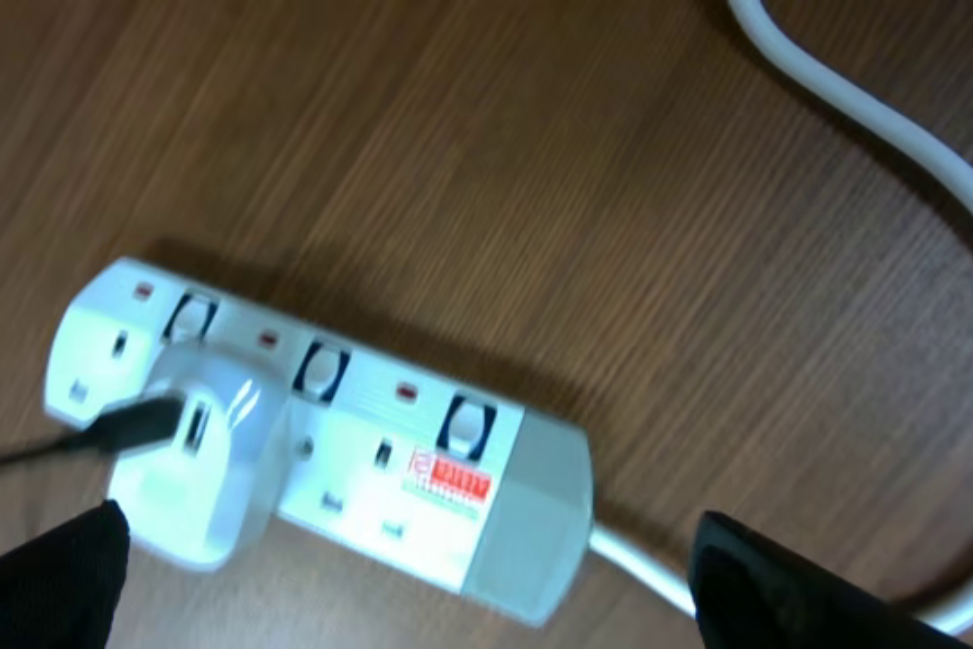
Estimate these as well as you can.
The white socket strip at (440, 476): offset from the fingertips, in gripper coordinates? right: 0.4 inches; down: 2.2 inches; forward: 3.3 inches
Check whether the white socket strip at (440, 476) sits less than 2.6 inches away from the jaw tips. no
